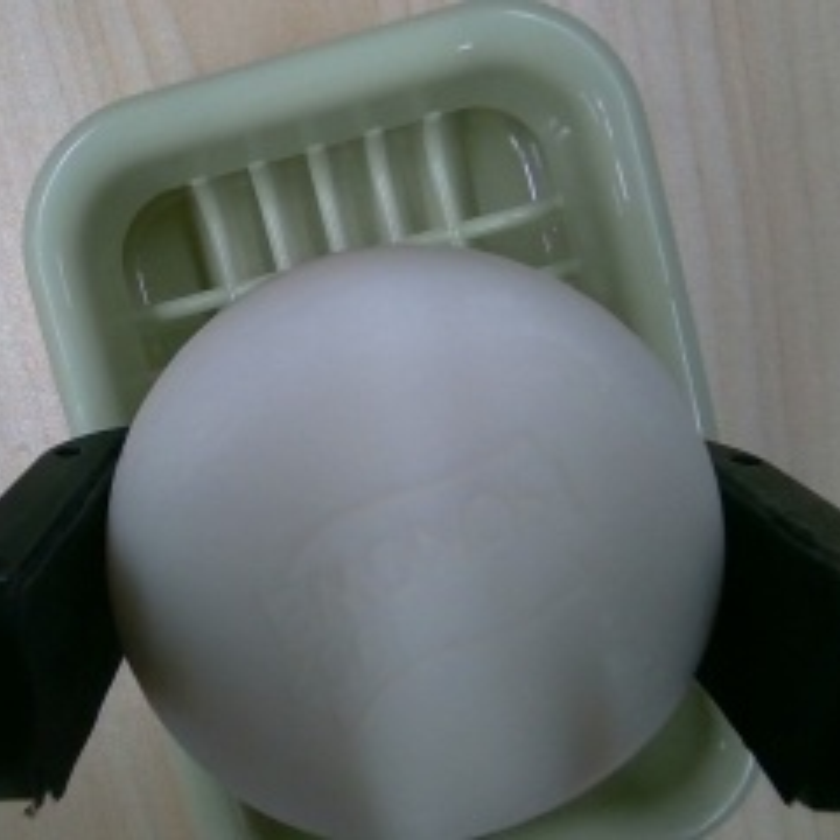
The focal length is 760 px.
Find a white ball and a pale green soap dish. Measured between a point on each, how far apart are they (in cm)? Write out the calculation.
White ball: pixel (414, 526), depth ~ 6.6 cm
Pale green soap dish: pixel (446, 131), depth ~ 10.7 cm
Difference across the image ~ 5.1 cm
Depth difference = 10.7 - 6.6 = 4.1 cm
Total distance = sqrt(difference across the image**2 + depth difference**2) = sqrt(5.1**2 + 4.1**2) = 6.5 cm
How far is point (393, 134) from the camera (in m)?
0.105
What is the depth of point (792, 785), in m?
0.070
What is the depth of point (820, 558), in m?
0.067
